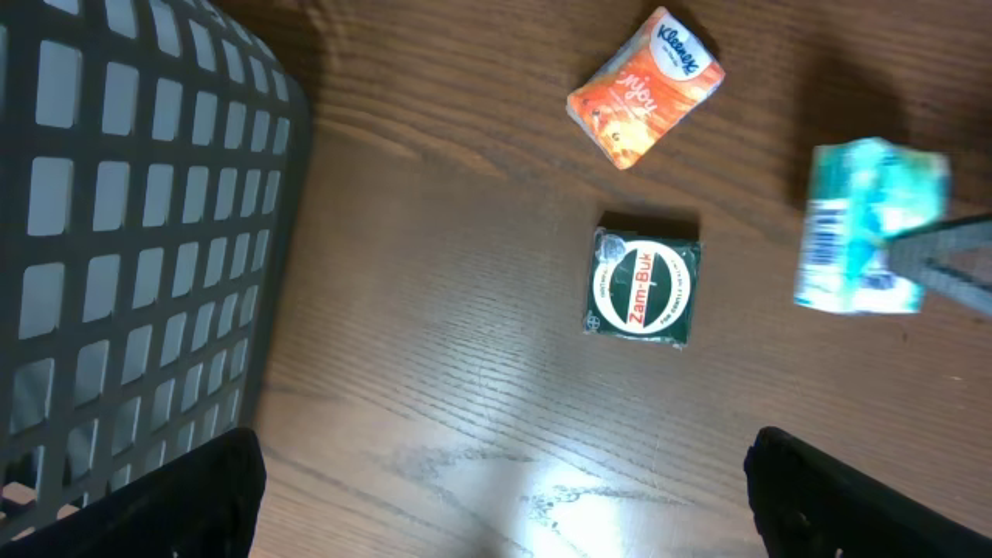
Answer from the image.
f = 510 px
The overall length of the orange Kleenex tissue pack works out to 3 inches.
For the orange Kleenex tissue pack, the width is 2 inches.
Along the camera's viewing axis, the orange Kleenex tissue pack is 11 inches out.
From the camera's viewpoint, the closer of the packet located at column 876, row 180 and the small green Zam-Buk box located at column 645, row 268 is the packet.
